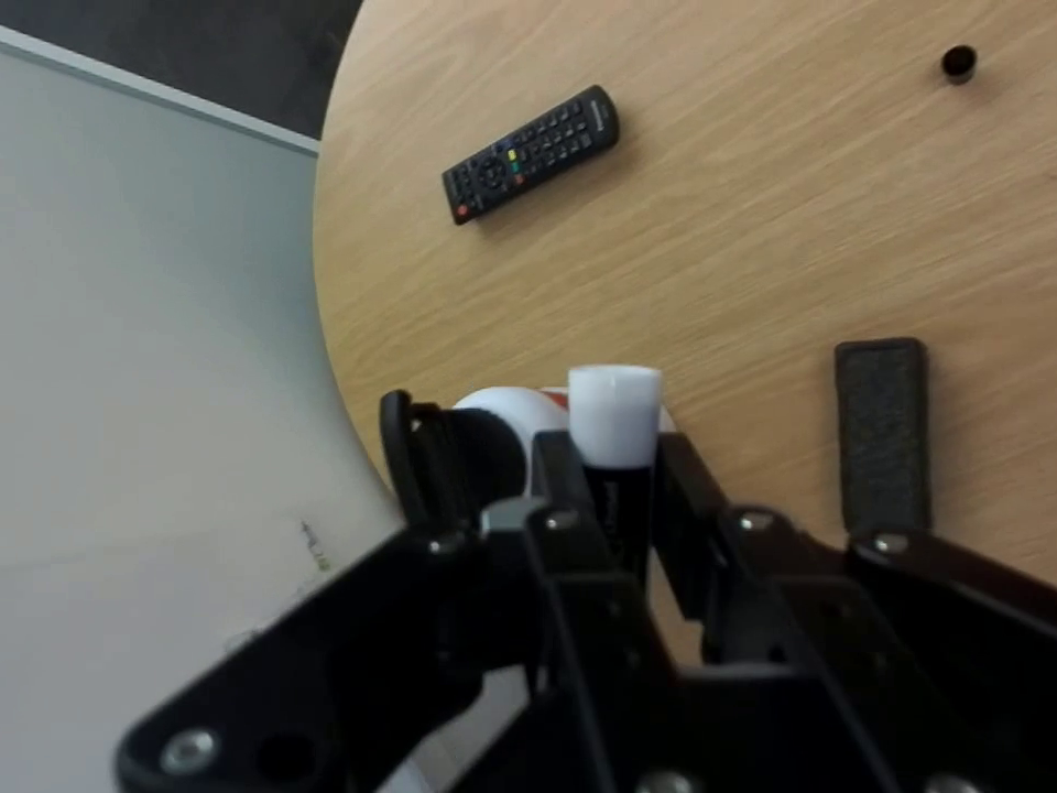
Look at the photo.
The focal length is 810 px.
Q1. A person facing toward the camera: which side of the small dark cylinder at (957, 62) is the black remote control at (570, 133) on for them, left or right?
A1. right

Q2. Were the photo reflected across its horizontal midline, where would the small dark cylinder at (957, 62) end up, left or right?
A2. right

